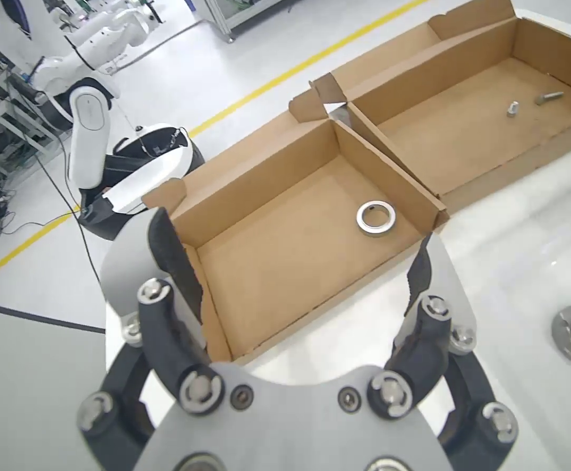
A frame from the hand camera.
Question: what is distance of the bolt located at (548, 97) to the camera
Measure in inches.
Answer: 12.2 inches

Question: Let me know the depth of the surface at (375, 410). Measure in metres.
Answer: 0.055 metres

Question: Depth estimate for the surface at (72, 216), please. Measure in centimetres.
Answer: 192.8 centimetres

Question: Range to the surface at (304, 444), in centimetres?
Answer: 5.1 centimetres

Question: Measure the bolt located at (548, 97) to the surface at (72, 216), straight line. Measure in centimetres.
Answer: 259.4 centimetres

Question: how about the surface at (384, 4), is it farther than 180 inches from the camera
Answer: no

